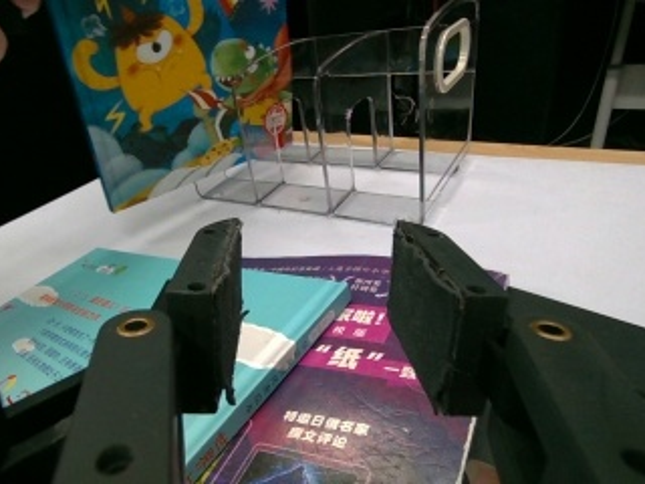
Question: Where along the depth axis is the spot at (x=607, y=267), counting from the camera, in centimeters?
Answer: 28.6cm

Question: Distance from the spot at (x=607, y=267) to the purple book @ (x=359, y=402), in centimeters?
Answer: 20.5cm

Question: Say how far the spot at (x=146, y=353) is from the spot at (x=603, y=317). (in centimeters)
Answer: 20.2cm

Question: How far into the scene is the purple book @ (x=359, y=402), counting from the camera, in centimeters?
Answer: 16.9cm

Question: the spot at (x=146, y=353) vs the spot at (x=361, y=238), which is further away
Answer: the spot at (x=361, y=238)

